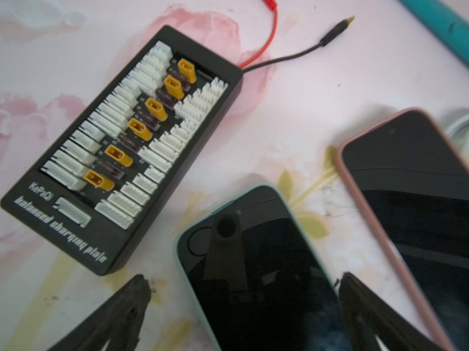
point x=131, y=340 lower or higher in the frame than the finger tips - Lower.
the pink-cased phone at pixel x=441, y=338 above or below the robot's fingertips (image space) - Below.
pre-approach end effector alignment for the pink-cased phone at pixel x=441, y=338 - Right by 12.1 cm, down by 5.2 cm.
